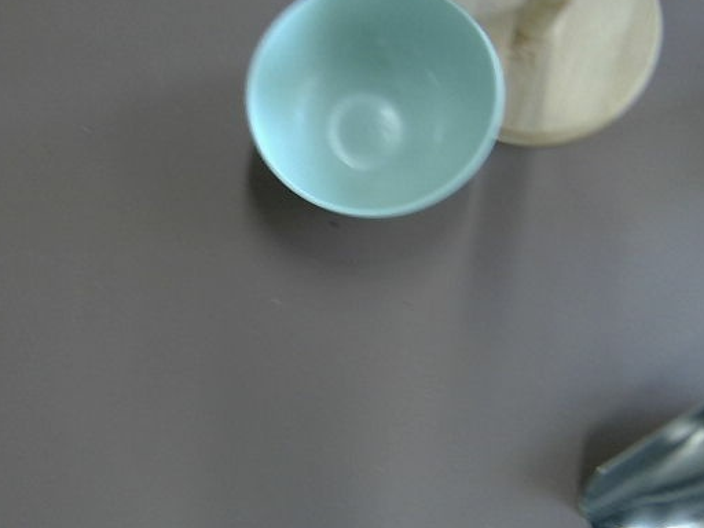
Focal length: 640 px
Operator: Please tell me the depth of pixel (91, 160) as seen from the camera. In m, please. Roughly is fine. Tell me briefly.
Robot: Looking through the camera, pixel (91, 160) is about 0.39 m away.
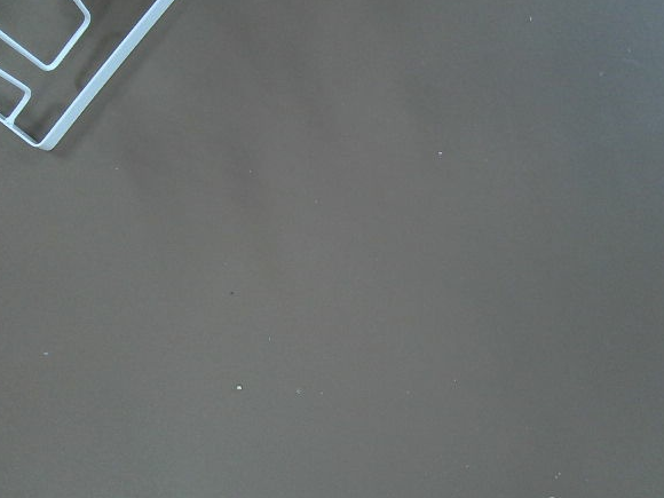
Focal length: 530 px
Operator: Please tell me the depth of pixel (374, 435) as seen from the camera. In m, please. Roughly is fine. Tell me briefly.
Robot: Looking through the camera, pixel (374, 435) is about 0.35 m away.
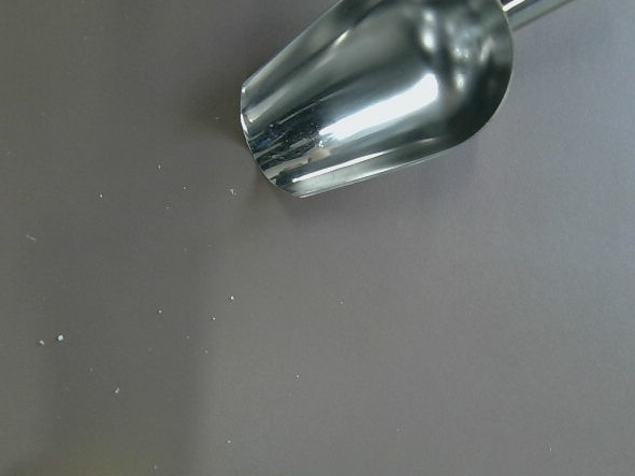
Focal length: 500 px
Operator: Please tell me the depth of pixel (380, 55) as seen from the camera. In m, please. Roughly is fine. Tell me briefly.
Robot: Looking through the camera, pixel (380, 55) is about 0.26 m away.
